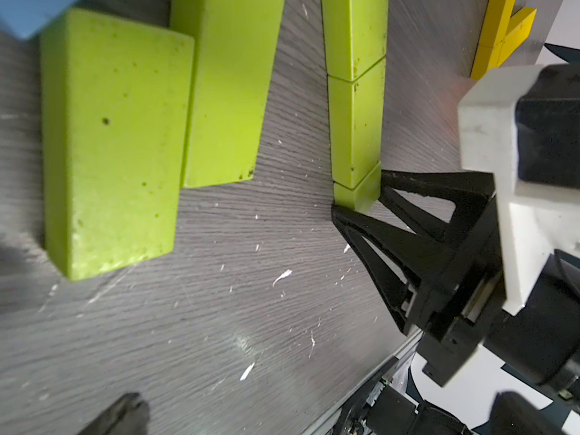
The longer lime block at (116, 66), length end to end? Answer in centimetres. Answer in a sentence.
Measured along its longest side, the longer lime block at (116, 66) is about 6 cm.
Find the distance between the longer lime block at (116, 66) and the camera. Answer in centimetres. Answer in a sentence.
The camera's distance to the longer lime block at (116, 66) comes out to 8 cm.
